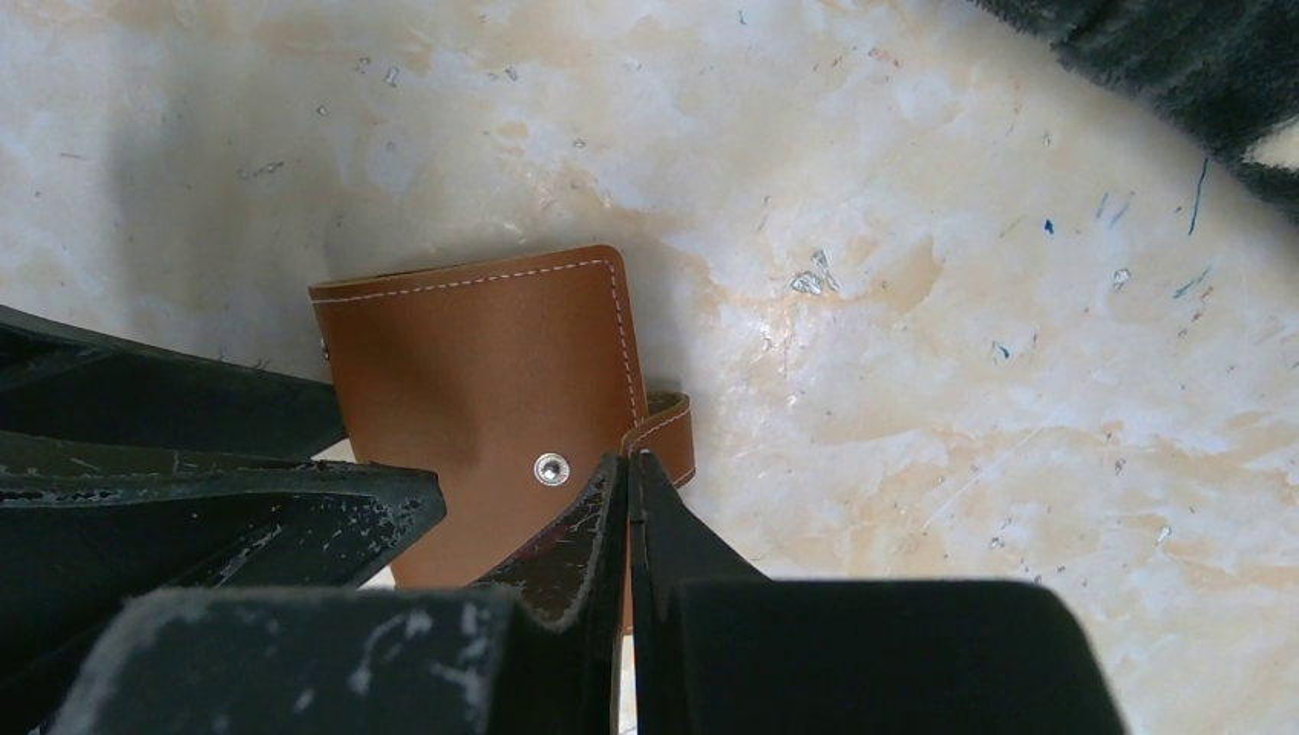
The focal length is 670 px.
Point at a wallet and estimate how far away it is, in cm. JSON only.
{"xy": [484, 359], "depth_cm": 15.9}
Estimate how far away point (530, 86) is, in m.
0.16
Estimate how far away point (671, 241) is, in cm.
17.1
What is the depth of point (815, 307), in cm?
17.7
